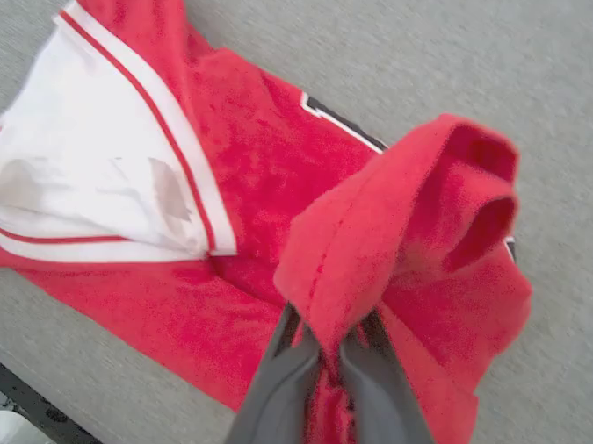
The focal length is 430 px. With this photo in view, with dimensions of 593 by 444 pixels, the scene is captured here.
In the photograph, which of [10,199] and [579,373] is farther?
[10,199]

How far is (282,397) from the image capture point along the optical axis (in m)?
0.068

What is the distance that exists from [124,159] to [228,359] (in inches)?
4.23

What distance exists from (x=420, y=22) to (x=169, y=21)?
133 millimetres

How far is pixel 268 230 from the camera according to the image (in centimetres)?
21.2

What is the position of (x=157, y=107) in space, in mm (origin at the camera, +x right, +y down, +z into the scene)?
(-67, -56, 218)

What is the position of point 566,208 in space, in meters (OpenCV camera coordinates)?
(0.133, -0.007, 0.203)

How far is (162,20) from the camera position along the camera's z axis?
8.93 inches

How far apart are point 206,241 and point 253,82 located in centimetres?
8.4

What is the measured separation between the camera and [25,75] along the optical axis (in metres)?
0.259

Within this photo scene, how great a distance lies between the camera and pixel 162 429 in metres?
0.229

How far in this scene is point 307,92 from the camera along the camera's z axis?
232mm

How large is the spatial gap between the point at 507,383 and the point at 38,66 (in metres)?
0.289

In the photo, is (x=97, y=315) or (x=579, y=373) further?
(x=97, y=315)

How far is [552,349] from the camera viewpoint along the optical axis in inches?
7.52

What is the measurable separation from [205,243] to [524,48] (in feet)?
0.648

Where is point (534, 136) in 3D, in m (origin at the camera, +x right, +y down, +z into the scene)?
(0.122, -0.044, 0.213)

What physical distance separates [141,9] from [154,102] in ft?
0.170

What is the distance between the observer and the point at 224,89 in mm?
221

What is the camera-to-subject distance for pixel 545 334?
0.632 ft

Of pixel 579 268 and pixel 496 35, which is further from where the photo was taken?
pixel 496 35
